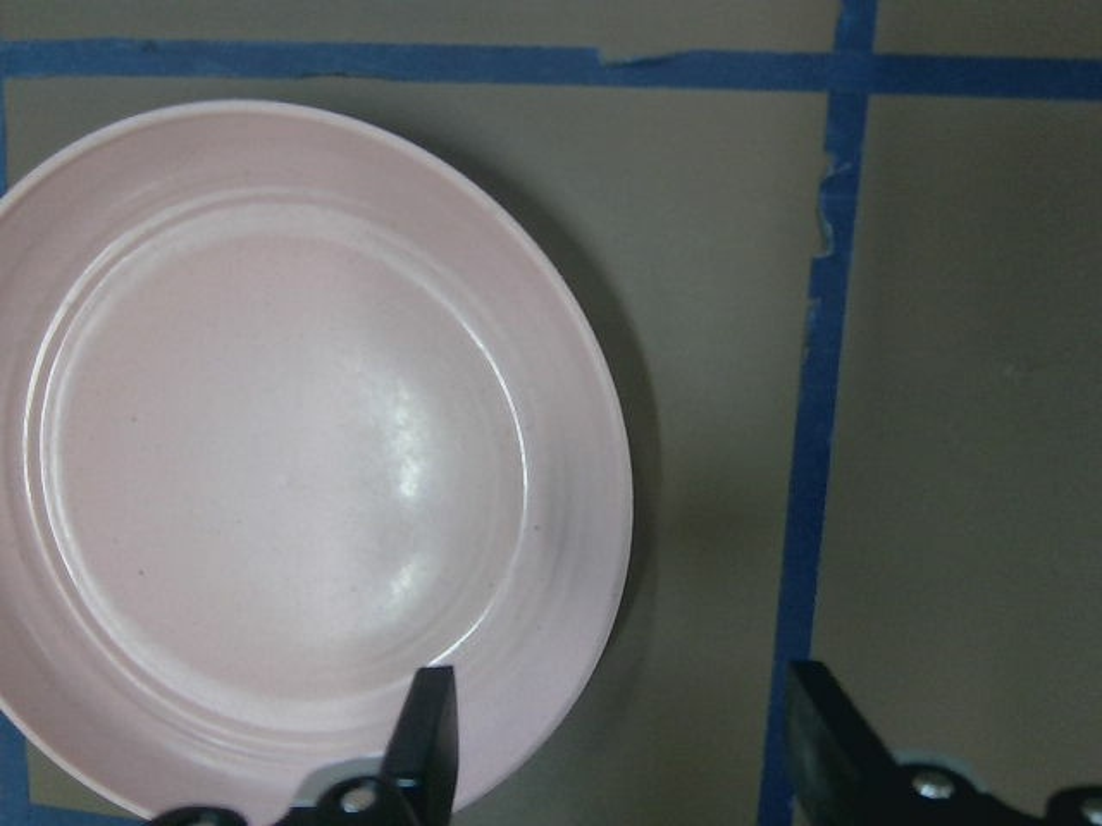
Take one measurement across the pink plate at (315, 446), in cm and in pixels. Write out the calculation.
Physical size ≈ 18.8 cm
Edges: (315, 110), (315, 766)
Size in pixels = 766 - 110 = 656 px
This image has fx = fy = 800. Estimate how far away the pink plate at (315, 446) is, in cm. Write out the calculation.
Depth = focal length * physical size / size in pixels = 800 * 18.8 / 656 = 22.9 cm
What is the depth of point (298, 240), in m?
0.221
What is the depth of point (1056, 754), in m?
0.217
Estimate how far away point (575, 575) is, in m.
0.225
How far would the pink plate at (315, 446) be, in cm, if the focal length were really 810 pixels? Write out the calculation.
Depth = focal length * physical size / size in pixels = 810 * 18.8 / 656 = 23.2 cm
